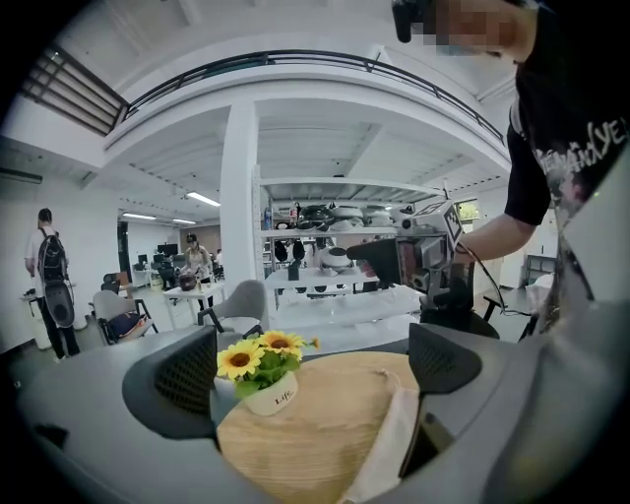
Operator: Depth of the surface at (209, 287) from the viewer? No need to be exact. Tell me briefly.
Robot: The surface at (209, 287) appears at a camera distance of 189 cm.
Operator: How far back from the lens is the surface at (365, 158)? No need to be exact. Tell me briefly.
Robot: The surface at (365, 158) has a depth from the camera of 210 cm.
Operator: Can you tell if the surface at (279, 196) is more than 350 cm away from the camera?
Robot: No.
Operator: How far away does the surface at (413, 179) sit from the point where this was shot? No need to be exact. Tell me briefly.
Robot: Seen from the camera, the surface at (413, 179) lies at a depth of 307 cm.
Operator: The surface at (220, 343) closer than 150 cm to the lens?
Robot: Yes.
